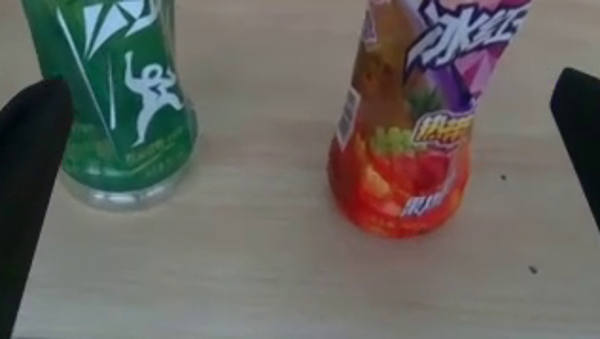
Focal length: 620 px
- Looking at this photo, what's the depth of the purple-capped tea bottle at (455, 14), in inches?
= 7.6
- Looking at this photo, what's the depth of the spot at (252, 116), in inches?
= 13.8
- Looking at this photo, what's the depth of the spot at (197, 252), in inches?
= 11.5
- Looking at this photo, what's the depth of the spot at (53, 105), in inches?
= 4.4
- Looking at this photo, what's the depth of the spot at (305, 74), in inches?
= 14.8
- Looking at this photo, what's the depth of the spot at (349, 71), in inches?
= 15.0
